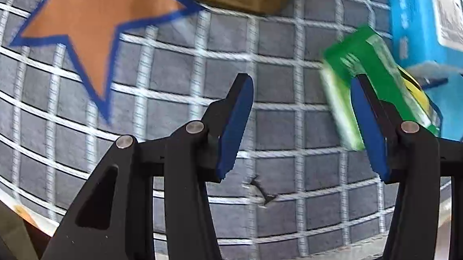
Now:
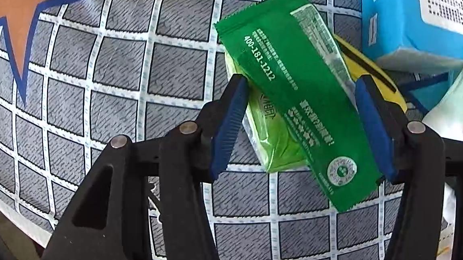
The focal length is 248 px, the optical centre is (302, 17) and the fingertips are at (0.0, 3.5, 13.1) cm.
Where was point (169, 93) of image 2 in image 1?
[272, 101]
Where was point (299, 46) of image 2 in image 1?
[376, 65]
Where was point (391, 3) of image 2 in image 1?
[418, 31]
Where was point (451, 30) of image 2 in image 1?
[456, 49]
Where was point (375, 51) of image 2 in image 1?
[406, 64]
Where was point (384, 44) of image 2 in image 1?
[414, 59]
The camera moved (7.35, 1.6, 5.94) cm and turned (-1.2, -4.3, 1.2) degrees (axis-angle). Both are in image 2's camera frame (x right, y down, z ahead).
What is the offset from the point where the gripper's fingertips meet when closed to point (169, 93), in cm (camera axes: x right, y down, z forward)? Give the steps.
Same point in image 1: (272, 101)
Lens distortion: too large to triangulate
Depth: about 13.3 cm
Right of the camera: about -8.3 cm
Down from the camera: about 4.8 cm
From the fingertips = (right, down, depth) - fingertips = (-8.3, 4.8, 13.3) - (0.0, 3.5, 13.1) = (-8.3, 1.3, 0.2) cm
Between the fingers? no
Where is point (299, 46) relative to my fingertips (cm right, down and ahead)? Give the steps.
Same point in image 1: (376, 65)
Lens distortion: small
Without the rotation = (376, 65) rotated by (1.2, 4.3, -1.2) degrees = (397, 59)
Shift in x = 397 - 299 = 98 px
Pixels from centre = 397 - 302 = 95 px
Depth = (focal length * move right - pixels from centre * move ahead) / shift = (248 * 7.35 - 95 * 5.94) / 98 = (1822.8 - 564.3) / 98 = 1258.5 / 98 = 12.8 cm
Right of the camera = (x - centre x) * depth / focal length = (299 - 302) * 12.8 / 248 = -0.2 cm
Down from the camera = (y - centre y) * depth / focal length = (46 - 17) * 12.8 / 248 = 1.5 cm
From the fingertips = (right, down, depth) - fingertips = (-0.2, 1.5, 12.8) - (0.0, 3.5, 13.1) = (-0.2, -2.0, -0.3) cm
Between the fingers? no
